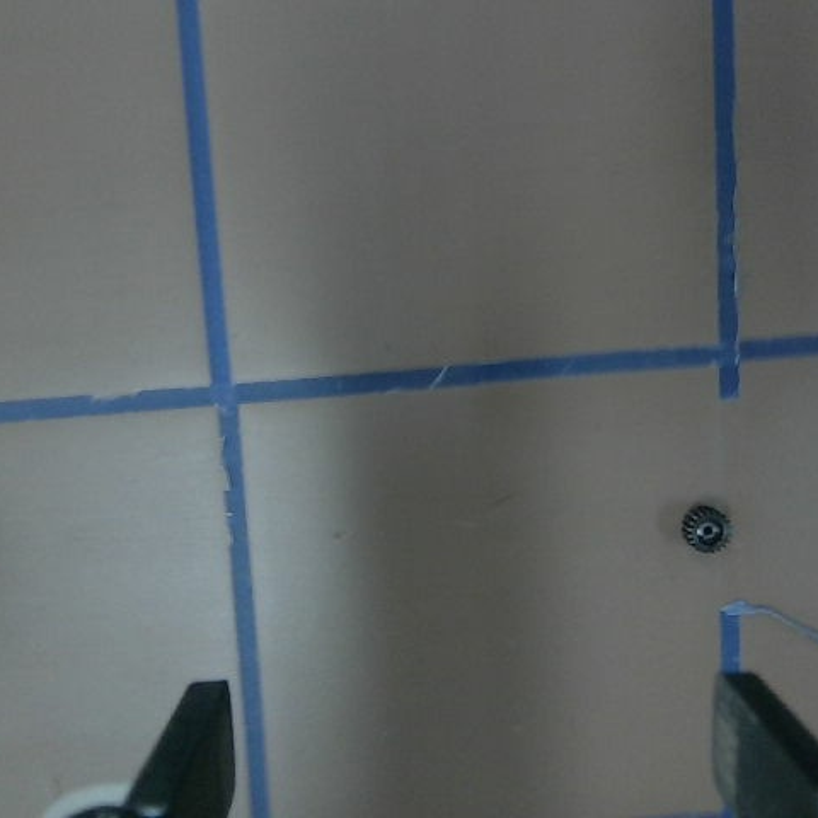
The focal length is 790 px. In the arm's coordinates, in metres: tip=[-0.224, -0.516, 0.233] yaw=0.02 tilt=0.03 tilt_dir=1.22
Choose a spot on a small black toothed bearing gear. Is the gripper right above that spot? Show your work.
Small black toothed bearing gear: pixel (704, 527)
Spot straight below the gripper: (429, 489)
Error right in the picture ≈ 0.134 m
Error up in the picture ≈ -0.023 m
Picture right, in the arm's axes = (cos(yaw), sin(yaw)) = (cos(0.02), sin(0.02)) = (1.000, 0.020)
Picture up, in the arm's axes = (-sin(yaw), cos(yaw)) = (-0.020, 1.000)
Move = error right × picture right + error up × picture up = 0.134 × (1.000, 0.020) + (-0.023) × (-0.020, 1.000) = (0.134, -0.020) m
Goal = tip + move = (-0.224, -0.516) + (0.134, -0.020) = (-0.090, -0.536) m
Distance to move = √(0.134² + (-0.020)²) = 0.135 m
Lined up (within 0.02 m)? 0.135 ≥ 0.02, so no
